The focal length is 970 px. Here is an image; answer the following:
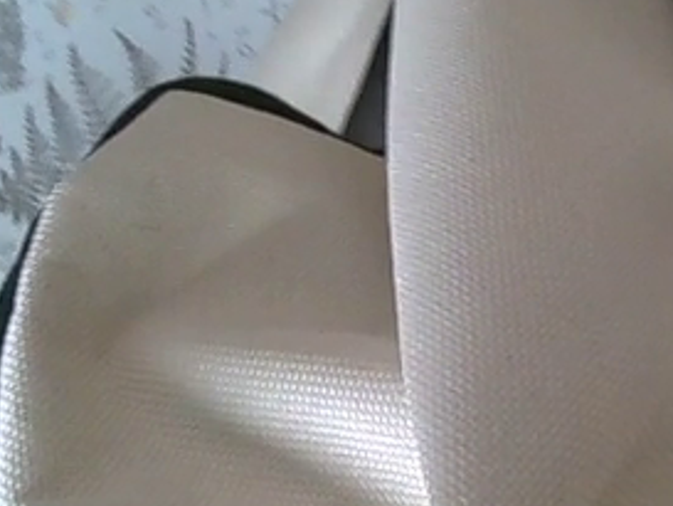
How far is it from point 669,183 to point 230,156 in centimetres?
5.8

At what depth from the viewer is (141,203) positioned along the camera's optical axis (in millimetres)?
125

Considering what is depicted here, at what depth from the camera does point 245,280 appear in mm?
119

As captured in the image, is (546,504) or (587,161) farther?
(587,161)

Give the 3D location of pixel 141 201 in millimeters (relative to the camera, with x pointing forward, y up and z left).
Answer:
(125, 6, 24)

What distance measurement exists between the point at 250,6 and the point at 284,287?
0.28 m

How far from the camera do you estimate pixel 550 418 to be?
0.09m

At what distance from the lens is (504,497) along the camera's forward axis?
0.09 meters

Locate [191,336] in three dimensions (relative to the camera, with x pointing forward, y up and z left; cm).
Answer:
(11.4, -1.0, 1.7)

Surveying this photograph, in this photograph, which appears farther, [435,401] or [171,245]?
[171,245]

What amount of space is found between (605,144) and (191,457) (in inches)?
2.44

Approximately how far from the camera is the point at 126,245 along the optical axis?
12.1 cm

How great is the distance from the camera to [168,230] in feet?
0.41

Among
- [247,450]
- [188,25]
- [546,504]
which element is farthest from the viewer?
[188,25]

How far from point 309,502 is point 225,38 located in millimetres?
307

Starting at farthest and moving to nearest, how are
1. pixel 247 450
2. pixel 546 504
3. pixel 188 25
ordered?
1. pixel 188 25
2. pixel 247 450
3. pixel 546 504

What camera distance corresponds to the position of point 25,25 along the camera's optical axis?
1.545 feet

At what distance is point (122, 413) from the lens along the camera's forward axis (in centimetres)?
10.9

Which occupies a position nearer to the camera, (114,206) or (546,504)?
(546,504)

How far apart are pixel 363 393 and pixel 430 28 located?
0.05m

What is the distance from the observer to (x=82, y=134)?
0.44 m

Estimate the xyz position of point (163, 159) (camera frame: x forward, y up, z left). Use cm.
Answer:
(13.0, 1.2, 2.2)
